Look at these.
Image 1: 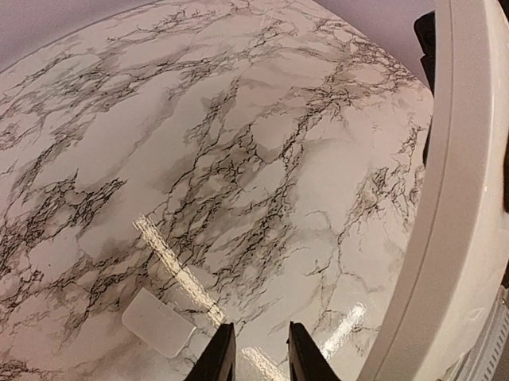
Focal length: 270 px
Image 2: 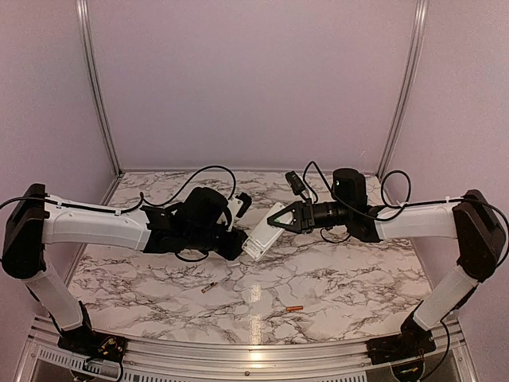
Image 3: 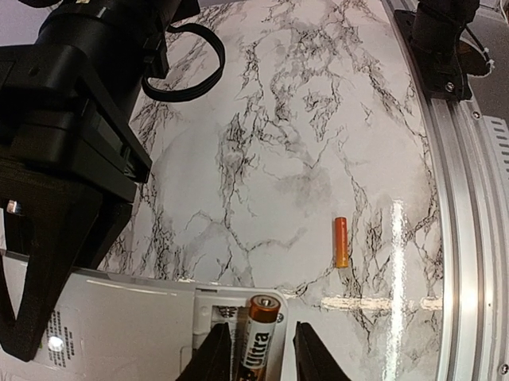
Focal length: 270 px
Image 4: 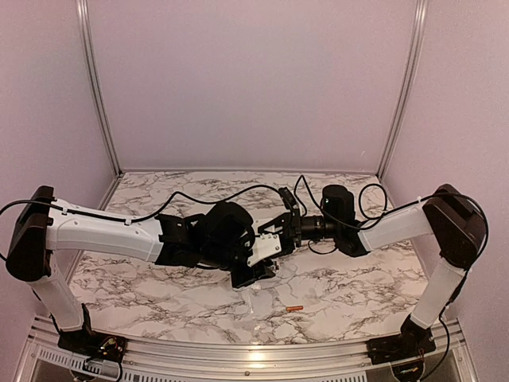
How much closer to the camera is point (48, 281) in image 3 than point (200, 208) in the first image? 18.4cm
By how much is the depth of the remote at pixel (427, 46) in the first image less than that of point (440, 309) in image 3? 7.9cm
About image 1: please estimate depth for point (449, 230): 4.3cm
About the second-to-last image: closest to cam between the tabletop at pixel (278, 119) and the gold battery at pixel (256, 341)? the gold battery
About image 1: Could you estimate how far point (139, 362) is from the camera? 17.4cm
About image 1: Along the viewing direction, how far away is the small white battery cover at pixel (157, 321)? 17.8cm
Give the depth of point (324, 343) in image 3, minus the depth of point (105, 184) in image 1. -3.9cm
